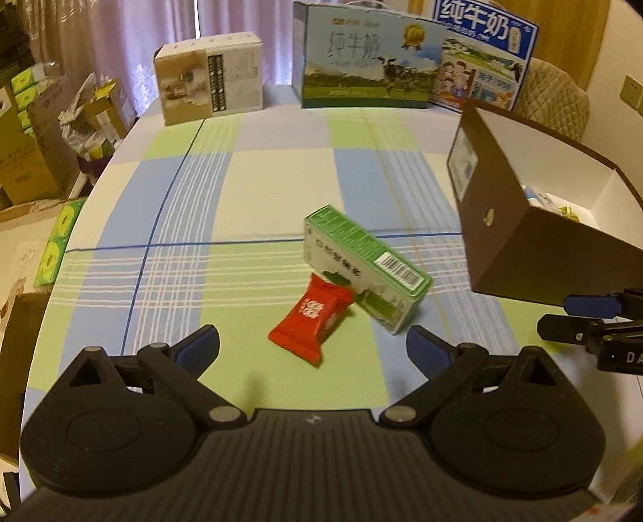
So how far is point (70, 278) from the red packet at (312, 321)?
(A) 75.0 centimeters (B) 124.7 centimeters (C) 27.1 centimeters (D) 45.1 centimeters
C
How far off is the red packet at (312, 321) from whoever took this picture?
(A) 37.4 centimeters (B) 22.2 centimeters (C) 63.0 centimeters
B
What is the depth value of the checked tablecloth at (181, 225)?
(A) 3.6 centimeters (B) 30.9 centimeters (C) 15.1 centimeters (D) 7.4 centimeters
B
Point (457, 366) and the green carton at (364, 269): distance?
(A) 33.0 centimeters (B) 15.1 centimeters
B
